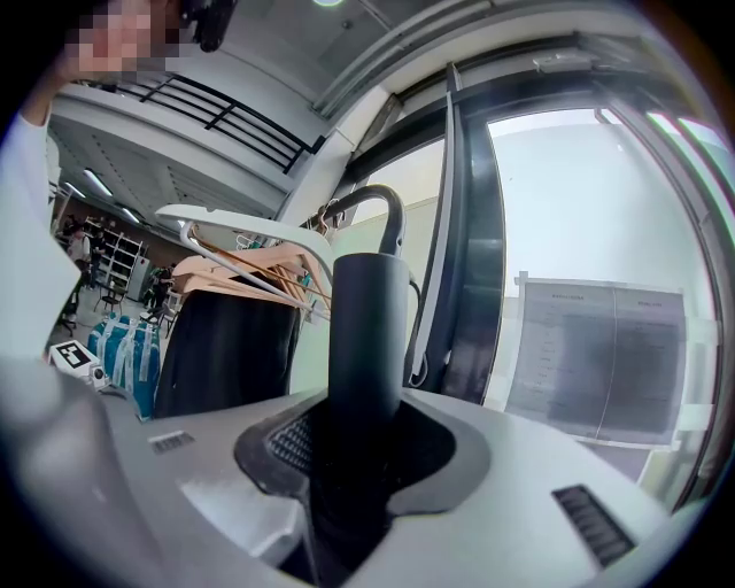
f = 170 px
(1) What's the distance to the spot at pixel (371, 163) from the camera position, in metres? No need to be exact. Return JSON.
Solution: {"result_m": 1.14}
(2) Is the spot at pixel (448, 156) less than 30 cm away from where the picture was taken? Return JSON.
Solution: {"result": false}
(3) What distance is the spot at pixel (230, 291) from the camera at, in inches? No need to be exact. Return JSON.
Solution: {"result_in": 10}
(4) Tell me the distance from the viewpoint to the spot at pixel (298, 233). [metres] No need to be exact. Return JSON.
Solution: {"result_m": 0.26}
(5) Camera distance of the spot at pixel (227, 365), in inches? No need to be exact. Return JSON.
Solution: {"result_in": 22}
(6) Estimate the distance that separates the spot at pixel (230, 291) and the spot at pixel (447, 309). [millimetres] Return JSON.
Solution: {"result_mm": 429}
